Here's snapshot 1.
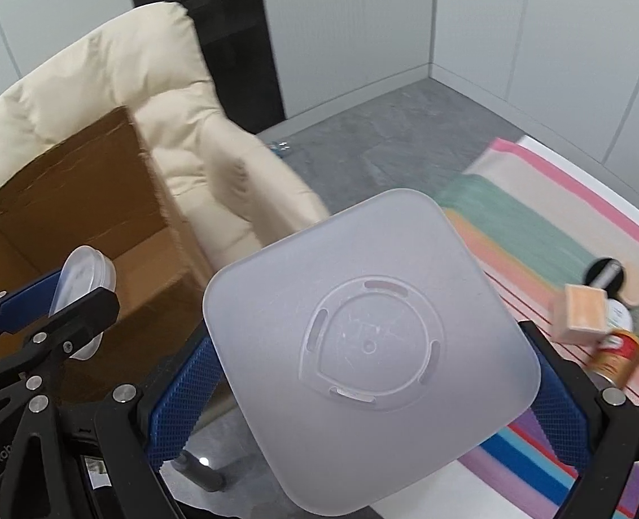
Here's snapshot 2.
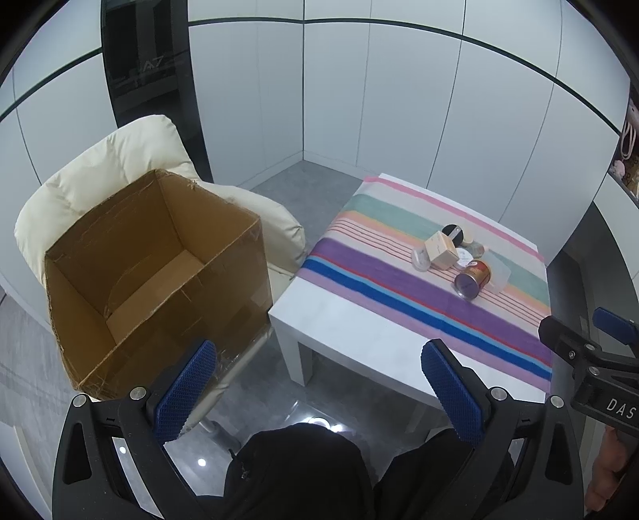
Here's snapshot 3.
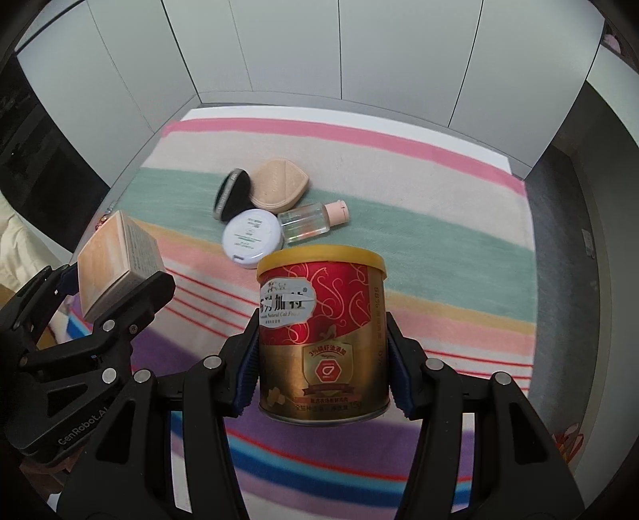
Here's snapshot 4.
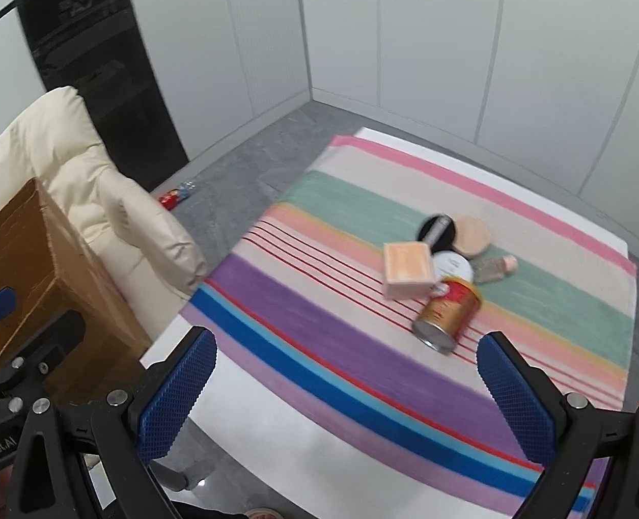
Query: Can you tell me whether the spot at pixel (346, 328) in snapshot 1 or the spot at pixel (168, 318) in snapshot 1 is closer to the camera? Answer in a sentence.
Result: The spot at pixel (346, 328) in snapshot 1 is closest.
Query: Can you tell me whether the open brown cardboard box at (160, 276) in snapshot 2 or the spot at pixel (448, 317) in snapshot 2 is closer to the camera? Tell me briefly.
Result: Closer: the spot at pixel (448, 317) in snapshot 2
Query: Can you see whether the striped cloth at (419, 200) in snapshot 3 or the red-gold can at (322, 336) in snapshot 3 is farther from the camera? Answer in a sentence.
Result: It's the striped cloth.
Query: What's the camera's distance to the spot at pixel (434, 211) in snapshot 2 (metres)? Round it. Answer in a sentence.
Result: That's 0.57 m.
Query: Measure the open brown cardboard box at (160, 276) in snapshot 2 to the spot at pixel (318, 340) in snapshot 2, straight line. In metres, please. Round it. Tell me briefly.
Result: About 0.37 m.
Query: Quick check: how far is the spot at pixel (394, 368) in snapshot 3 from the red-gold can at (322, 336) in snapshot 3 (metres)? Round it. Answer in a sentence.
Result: It comes to 0.03 m.
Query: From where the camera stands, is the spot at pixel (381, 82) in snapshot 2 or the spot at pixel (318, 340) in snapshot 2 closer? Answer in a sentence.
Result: The spot at pixel (318, 340) in snapshot 2 is the nearer one.
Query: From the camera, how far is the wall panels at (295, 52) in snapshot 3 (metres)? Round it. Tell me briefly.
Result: Roughly 0.75 m.
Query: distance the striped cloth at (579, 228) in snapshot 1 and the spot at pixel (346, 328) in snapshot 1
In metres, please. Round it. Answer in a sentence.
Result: They're about 0.44 m apart.
